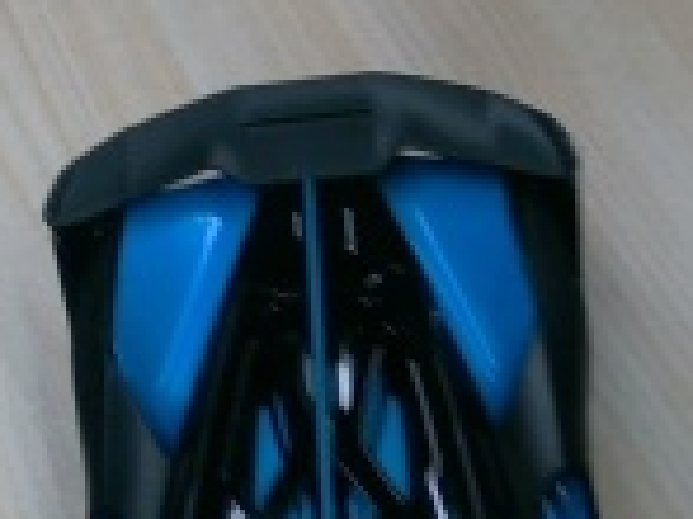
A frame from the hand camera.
(1) How much more distant from the viewpoint is the point at <662, 191> than the point at <360, 205>?
Solution: approx. 2.9 cm
(2) From where this photo was taken, how far away is the blue car at <332, 455>?
Solution: approx. 12.2 cm
(3) The point at <539, 77> is how far from the blue car at <332, 455>?
Solution: approx. 8.0 cm
(4) How far back from the point at <365, 219> is the point at <605, 167> along the optical axis?
Solution: approx. 3.2 cm
(5) Report the depth value at the point at <172, 469>.
Solution: approx. 12.4 cm
(6) How far away does the point at <629, 431> sit from the point where this was shot?
Solution: approx. 14.9 cm
(7) At what distance from the camera does the point at <539, 77> appear?
Solution: approx. 17.1 cm
